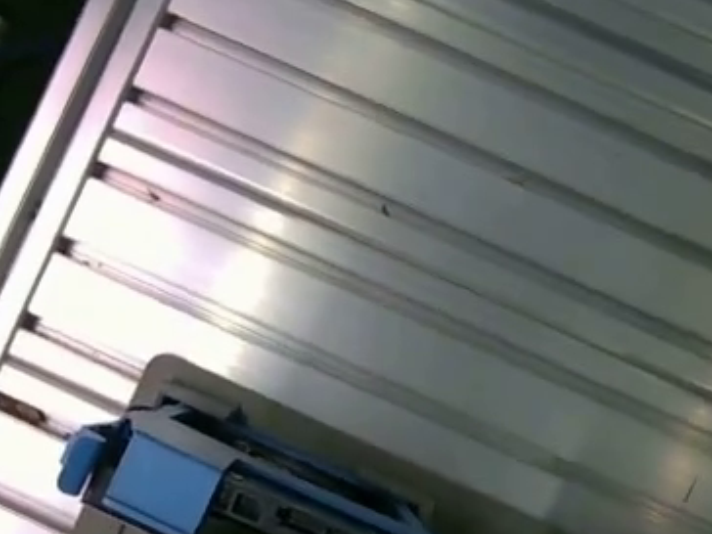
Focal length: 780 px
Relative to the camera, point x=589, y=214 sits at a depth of 38.4 centimeters.
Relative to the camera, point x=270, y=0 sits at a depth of 38.8 centimeters.
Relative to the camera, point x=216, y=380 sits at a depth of 35.6 centimeters.
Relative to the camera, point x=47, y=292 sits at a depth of 36.1 centimeters.
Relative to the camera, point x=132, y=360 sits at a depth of 36.0 centimeters.
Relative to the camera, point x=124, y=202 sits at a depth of 37.0 centimeters.
